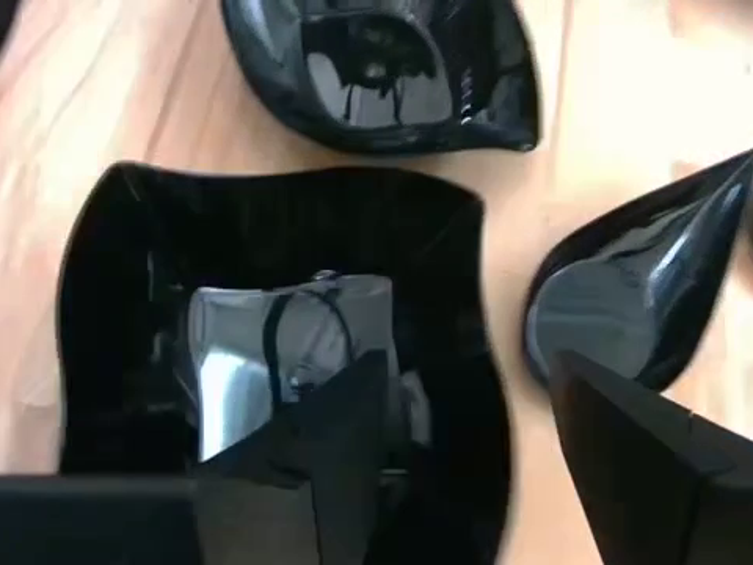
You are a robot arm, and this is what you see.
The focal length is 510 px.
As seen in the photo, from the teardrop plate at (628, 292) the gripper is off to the left.
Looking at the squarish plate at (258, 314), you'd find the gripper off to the right in this shot.
